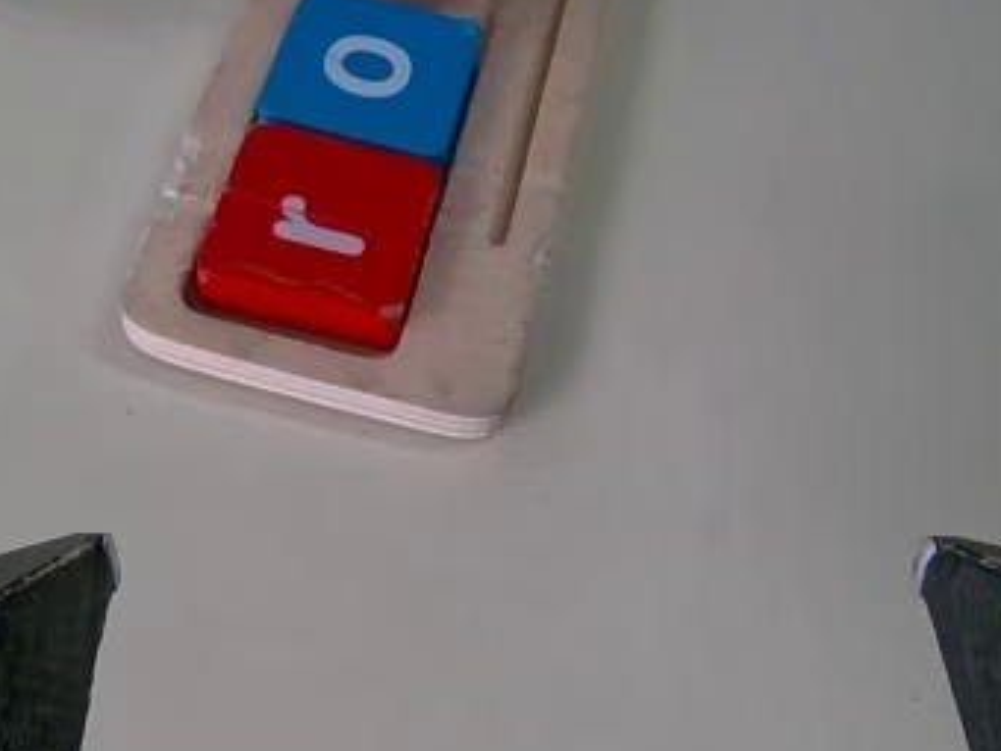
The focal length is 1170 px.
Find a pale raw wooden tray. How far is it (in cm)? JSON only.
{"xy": [451, 375], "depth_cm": 17.3}
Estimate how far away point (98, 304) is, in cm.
17.6
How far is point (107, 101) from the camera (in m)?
0.193
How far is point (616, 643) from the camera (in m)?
0.166
